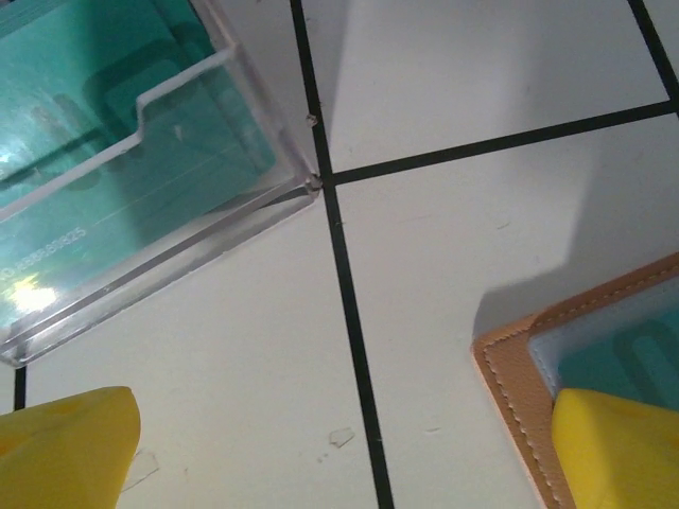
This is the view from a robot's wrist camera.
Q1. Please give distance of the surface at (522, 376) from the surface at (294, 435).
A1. 0.059 m

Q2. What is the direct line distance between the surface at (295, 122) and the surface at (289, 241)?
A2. 0.038 m

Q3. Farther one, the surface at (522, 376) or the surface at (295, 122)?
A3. The surface at (295, 122)

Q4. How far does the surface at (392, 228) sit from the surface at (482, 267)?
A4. 0.026 m

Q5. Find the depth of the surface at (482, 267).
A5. 0.112 m

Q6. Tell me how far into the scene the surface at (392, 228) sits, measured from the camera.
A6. 0.118 m

